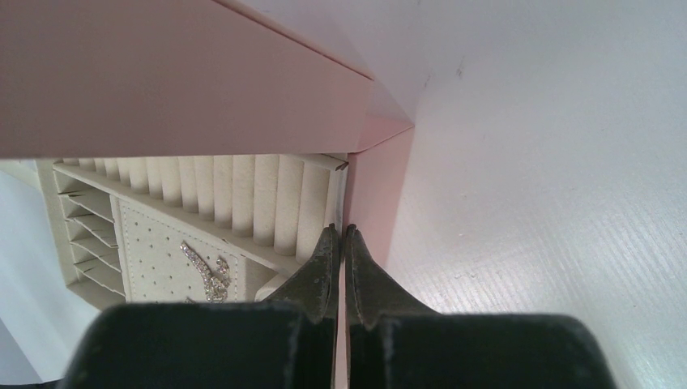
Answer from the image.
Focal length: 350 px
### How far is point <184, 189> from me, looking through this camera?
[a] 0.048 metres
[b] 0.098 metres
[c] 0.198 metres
c

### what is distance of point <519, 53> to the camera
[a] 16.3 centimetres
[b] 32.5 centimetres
a

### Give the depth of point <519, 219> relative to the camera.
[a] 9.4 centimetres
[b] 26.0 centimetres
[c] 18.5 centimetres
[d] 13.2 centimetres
c

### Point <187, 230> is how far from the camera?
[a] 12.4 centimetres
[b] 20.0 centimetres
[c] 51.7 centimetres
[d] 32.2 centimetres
b

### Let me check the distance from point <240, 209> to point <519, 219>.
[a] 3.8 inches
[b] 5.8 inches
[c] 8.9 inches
b

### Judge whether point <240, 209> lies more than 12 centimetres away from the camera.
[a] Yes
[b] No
a

